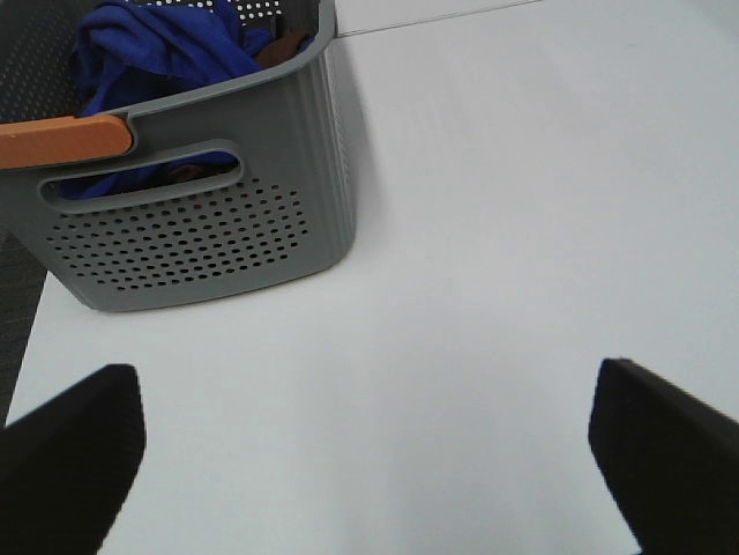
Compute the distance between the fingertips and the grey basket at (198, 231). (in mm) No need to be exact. about 295 mm
